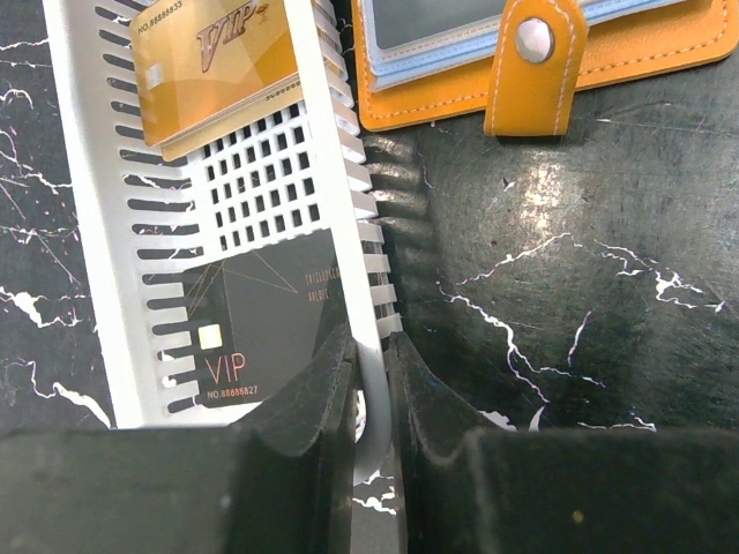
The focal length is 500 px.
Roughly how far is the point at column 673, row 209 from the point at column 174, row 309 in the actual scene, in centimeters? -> 17.4 cm
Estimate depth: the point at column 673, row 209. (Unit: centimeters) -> 12.8 cm
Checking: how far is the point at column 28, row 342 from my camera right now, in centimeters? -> 27.5 cm
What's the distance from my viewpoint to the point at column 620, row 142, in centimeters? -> 13.4 cm
